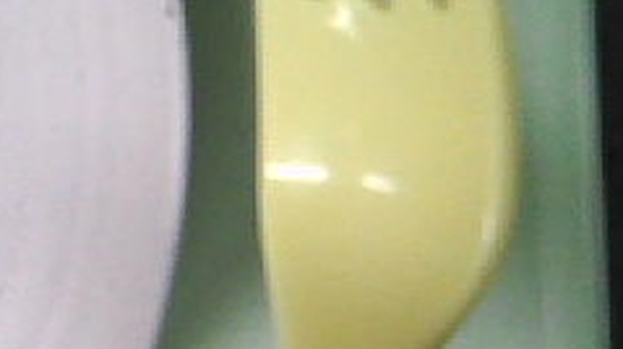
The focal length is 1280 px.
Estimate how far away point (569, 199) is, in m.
0.192
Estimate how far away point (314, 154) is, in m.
0.119
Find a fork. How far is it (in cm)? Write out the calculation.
Position in the image: (387, 89)
Opposite edges: (267, 279), (488, 279)
Size in pixels = 488 - 267 = 221 px
True size ≈ 2.0 cm
Distance from the camera = focal length · true size / size in pixels = 1280 · 2.0 / 221 = 11.6 cm
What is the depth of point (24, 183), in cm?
20.7
